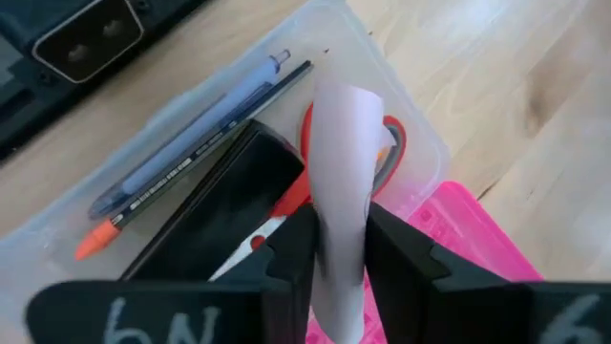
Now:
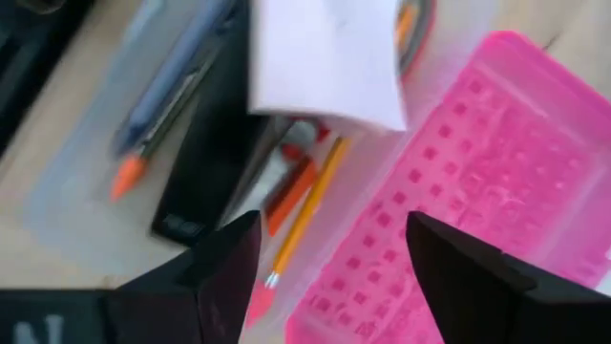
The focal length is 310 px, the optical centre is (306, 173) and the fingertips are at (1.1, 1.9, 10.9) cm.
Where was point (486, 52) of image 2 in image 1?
[439, 193]
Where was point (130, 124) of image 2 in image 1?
[115, 192]
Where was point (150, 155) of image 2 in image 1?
[127, 223]
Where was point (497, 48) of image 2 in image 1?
[447, 191]
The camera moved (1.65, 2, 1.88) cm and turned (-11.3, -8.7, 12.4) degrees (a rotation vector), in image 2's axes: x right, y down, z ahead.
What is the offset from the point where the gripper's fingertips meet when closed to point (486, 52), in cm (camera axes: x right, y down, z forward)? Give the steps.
Match in image 1: (439, 193)
Lens distortion: small
Corrected for the turn = (439, 193) rotated by (11.3, 8.7, -12.4) degrees = (496, 93)
Shift in y = 93 − 52 = 41 px
Pixels from centre = 93 − 173 = -80 px
Depth = (focal length × move down − pixels from centre × move ahead) / shift = (310 × 2 − (-80) × 1.88) / 41 = (620 − (-150.4)) / 41 = 770.4 / 41 = 18.8 cm
Right of the camera = (x − centre x) × depth / focal length = (486 − 306) × 18.8 / 310 = 10.9 cm
Down from the camera = (y − centre y) × depth / focal length = (52 − 173) × 18.8 / 310 = -7.3 cm
From the fingertips = (right, down, depth) − fingertips = (10.9, -7.3, 18.8) − (1.1, 1.9, 10.9) = (9.8, -9.2, 7.9) cm
Between the fingers? no
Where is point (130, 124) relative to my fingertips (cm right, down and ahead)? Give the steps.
Match in image 1: (115, 192)
Lens distortion: small
Corrected for the turn = (115, 192) rotated by (11.3, 8.7, -12.4) degrees = (177, 165)
Shift in x = 177 − 130 = 47 px
Pixels from centre = 177 − 306 = -129 px
Depth = (focal length × move right − pixels from centre × move ahead) / shift = (310 × 1.65 − (-129) × 1.88) / 47 = (511.5 − (-242.52)) / 47 = 754.02 / 47 = 16.0 cm
Right of the camera = (x − centre x) × depth / focal length = (130 − 306) × 16.0 / 310 = -9.1 cm
Down from the camera = (y − centre y) × depth / focal length = (124 − 173) × 16.0 / 310 = -2.5 cm
From the fingertips = (right, down, depth) − fingertips = (-9.1, -2.5, 16.0) − (1.1, 1.9, 10.9) = (-10.2, -4.4, 5.1) cm
Between the fingers? no
